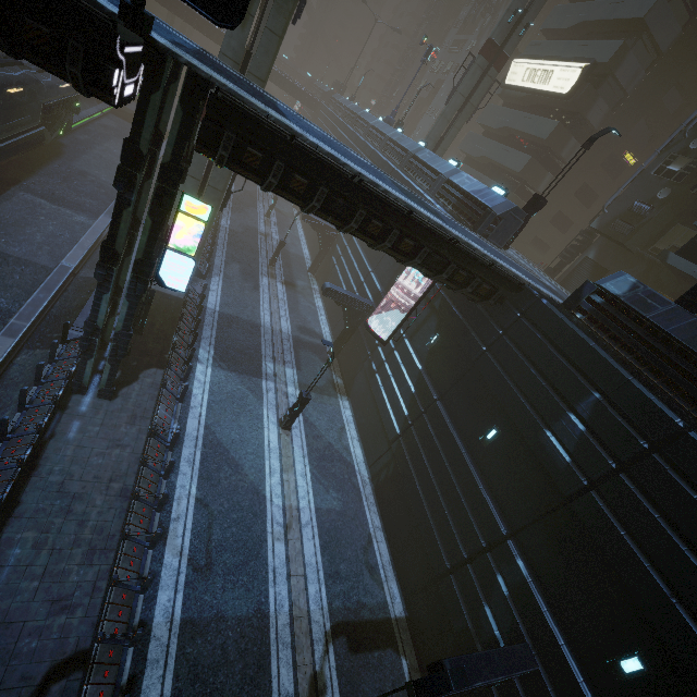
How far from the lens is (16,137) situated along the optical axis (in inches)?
806

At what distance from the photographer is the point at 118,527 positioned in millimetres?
11008

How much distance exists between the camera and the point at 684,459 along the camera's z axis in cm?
846

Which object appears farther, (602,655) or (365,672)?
(365,672)

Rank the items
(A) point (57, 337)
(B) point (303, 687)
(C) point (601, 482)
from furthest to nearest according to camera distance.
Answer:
(A) point (57, 337)
(B) point (303, 687)
(C) point (601, 482)

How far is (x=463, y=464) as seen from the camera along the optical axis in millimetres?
13648

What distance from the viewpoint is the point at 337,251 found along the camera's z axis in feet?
102

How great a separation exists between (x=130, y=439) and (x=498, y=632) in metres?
14.2

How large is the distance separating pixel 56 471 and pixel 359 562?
11587 millimetres

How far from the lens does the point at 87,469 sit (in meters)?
11.7

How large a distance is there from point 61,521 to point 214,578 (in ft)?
16.0

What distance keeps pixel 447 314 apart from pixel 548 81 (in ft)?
95.9

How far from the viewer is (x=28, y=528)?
9.88 m

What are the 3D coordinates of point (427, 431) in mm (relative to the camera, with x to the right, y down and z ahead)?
(3561, 3758, 15719)

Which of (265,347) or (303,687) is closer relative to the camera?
(303,687)

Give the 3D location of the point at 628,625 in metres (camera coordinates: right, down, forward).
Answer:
(6.91, 6.83, 8.59)

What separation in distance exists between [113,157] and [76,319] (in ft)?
80.6

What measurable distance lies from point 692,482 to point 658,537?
5.05 ft

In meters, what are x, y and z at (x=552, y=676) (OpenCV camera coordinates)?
(5.49, 8.83, 9.38)

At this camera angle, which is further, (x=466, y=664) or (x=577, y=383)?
(x=577, y=383)

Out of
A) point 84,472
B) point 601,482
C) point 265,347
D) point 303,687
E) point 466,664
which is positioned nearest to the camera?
point 466,664

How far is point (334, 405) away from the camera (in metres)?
21.2

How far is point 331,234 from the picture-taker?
104 feet
